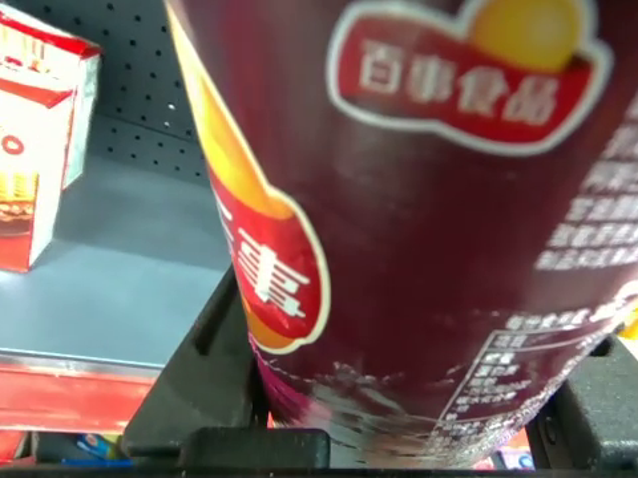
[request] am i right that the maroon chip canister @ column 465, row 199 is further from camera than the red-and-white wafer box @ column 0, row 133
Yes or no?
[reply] No
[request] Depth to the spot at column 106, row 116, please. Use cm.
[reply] Approx. 47.5 cm
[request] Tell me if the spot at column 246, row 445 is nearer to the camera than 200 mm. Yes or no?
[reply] Yes
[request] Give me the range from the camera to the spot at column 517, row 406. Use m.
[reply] Approx. 0.068 m
